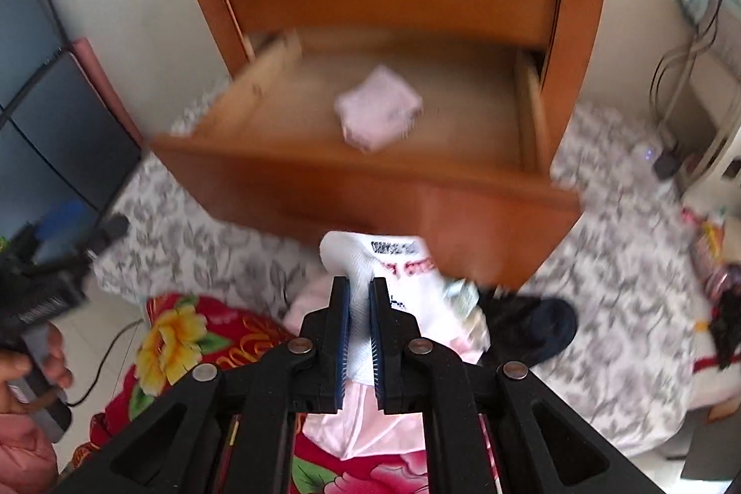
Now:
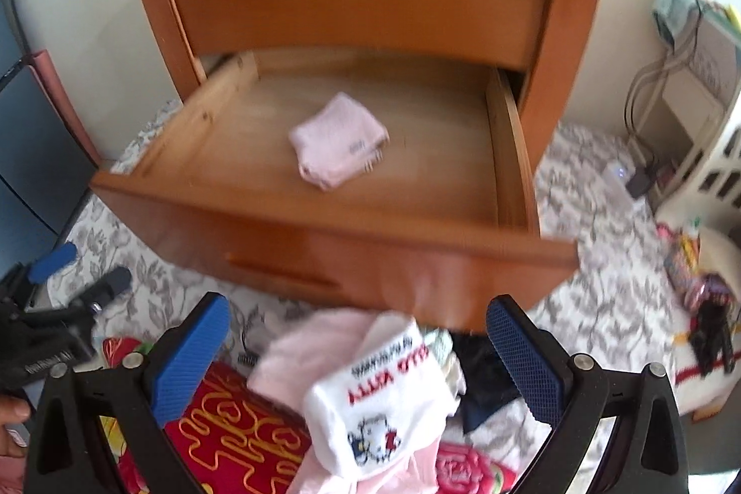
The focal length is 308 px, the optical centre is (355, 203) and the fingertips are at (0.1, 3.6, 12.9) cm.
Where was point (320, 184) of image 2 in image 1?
[361, 149]
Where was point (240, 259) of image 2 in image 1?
[287, 208]
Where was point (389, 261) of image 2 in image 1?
[417, 200]
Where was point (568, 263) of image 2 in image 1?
[575, 206]
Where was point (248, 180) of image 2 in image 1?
[297, 140]
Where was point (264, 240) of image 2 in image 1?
[310, 184]
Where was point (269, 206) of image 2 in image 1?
[316, 152]
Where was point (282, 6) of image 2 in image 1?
out of view
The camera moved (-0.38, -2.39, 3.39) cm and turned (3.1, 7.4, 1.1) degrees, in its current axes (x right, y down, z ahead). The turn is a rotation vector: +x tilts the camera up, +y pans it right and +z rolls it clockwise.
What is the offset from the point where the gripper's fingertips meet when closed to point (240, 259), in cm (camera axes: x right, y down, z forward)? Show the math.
In image 1: (287, 208)
Lens distortion: too large to triangulate
Depth by eye: about 22.9 cm
Right of the camera: about -9.1 cm
Down from the camera: about 4.4 cm
From the fingertips = (right, down, depth) - fingertips = (-9.1, 4.4, 22.9) - (0.1, 3.6, 12.9) = (-9.2, 0.8, 10.0) cm
Between the fingers? no
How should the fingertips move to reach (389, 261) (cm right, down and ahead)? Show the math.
In image 1: (417, 200)
Lens distortion: small
Corrected for the turn = (417, 200) rotated by (-3.1, -7.4, -1.1) degrees = (377, 216)
Disparity in y = 216 - 261 = -45 px
Pixels from centre = 216 - 203 = 13 px
Depth = (focal length * move down - pixels from centre * move ahead) / disparity = (308 * (-2.39) - 13 * 3.39) / (-45) = (-736.12 - 44.07) / (-45) = -780.19 / (-45) = 17.3 cm
Right of the camera = (x - centre x) * depth / focal length = (389 - 355) * 17.3 / 308 = 1.9 cm
Down from the camera = (y - centre y) * depth / focal length = (261 - 203) * 17.3 / 308 = 3.3 cm
From the fingertips = (right, down, depth) - fingertips = (1.9, 3.3, 17.3) - (0.1, 3.6, 12.9) = (1.8, -0.3, 4.4) cm
Between the fingers? no
